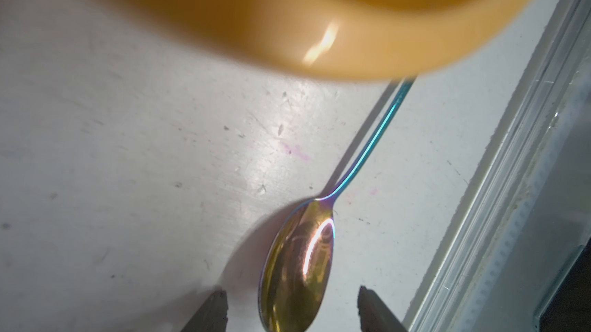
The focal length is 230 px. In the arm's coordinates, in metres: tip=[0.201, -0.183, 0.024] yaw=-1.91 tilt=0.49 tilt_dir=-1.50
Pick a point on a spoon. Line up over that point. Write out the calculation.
Spoon: pixel (301, 261)
Spot straight below the gripper: (282, 296)
Error right in the picture ≈ 0.009 m
Error up in the picture ≈ 0.013 m
Picture right, in the arm's axes = (cos(yaw), sin(yaw)) = (cos(-1.91), sin(-1.91)) = (-0.333, -0.943)
Picture up, in the arm's axes = (-sin(yaw), cos(yaw)) = (0.943, -0.333)
Move = error right × picture right + error up × picture up = 0.009 × (-0.333, -0.943) + 0.013 × (0.943, -0.333) = (0.009, -0.013) m
Target = tip + move = (0.201, -0.183) + (0.009, -0.013) = (0.210, -0.196) m
Length of the move = √(0.009² + (-0.013)²) = 0.016 m
Lined up to begin with (within 0.02 m)? 0.016 < 0.02, so yes
